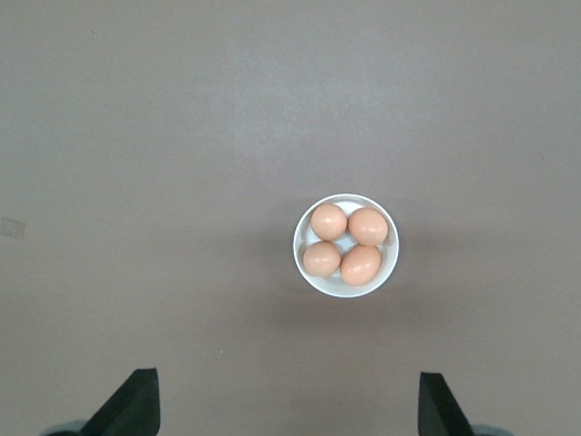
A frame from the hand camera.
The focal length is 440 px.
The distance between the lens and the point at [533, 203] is 52.1 centimeters.
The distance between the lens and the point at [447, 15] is 50.2 centimeters.
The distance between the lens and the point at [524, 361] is 54.7 centimeters.
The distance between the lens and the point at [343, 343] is 56.3 centimeters.
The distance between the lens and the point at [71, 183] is 56.3 centimeters.
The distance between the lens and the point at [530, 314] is 53.9 centimeters.
